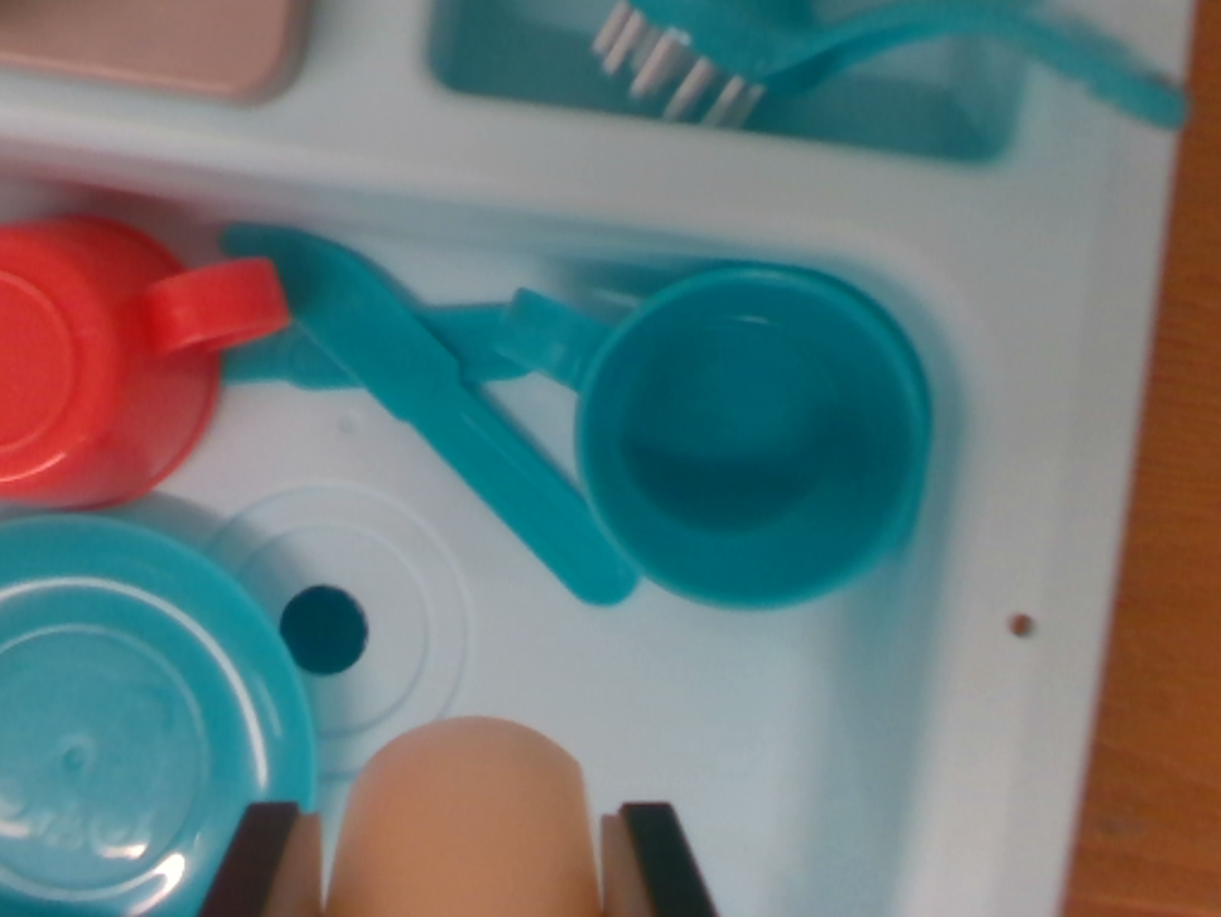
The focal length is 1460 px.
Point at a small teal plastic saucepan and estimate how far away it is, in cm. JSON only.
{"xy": [755, 408], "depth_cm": 28.4}
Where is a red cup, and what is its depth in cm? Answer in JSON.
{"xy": [37, 355], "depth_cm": 24.9}
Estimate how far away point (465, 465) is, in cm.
28.5
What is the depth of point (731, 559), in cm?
26.6
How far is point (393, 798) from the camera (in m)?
0.16
